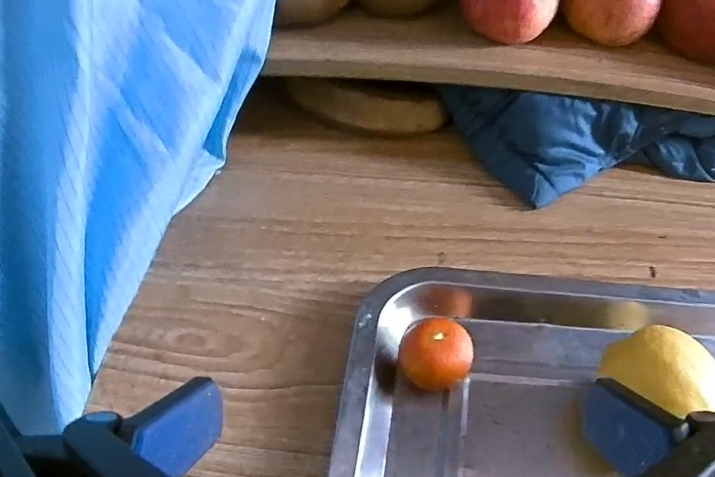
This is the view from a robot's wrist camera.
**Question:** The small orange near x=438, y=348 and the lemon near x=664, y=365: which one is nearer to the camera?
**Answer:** The lemon sits closer.

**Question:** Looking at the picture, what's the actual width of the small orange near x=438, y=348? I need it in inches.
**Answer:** Probably around 1.3 in.

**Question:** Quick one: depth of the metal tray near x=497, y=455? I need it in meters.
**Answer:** Looks like 0.234 m.

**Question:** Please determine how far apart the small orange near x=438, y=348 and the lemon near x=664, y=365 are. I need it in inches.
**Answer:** Estimated: 3.8 in.

